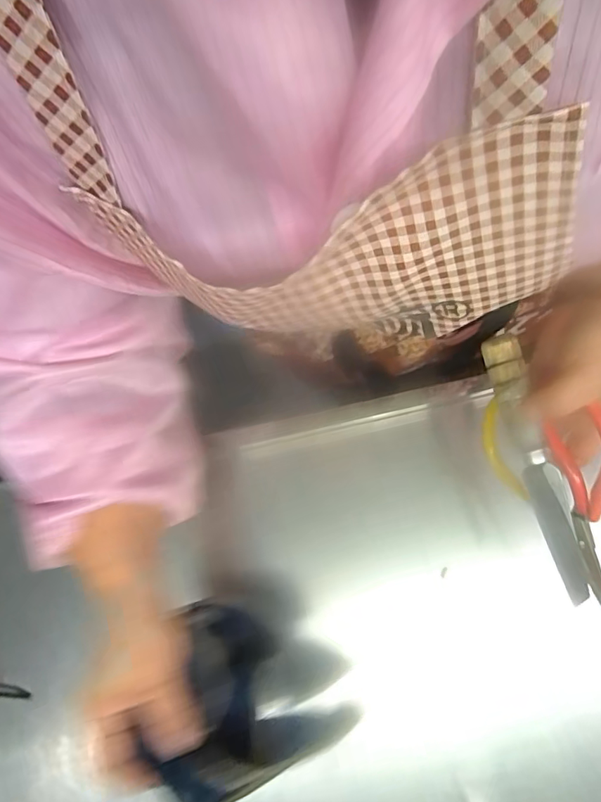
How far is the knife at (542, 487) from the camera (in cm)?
36.2
